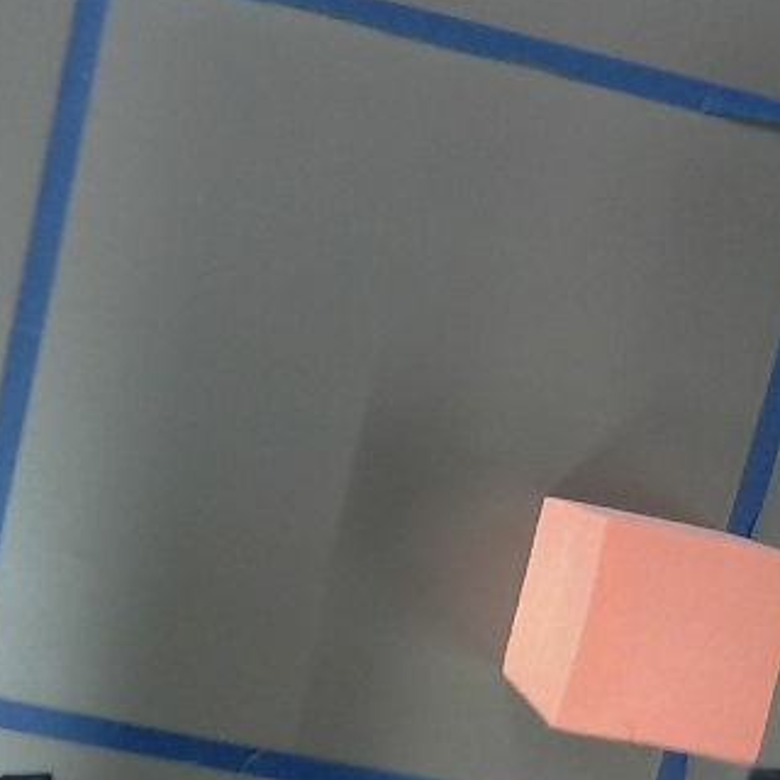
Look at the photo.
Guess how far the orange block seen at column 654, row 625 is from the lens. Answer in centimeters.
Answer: Its depth is about 32.4cm.
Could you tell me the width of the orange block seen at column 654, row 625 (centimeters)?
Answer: Probably around 8.2cm.
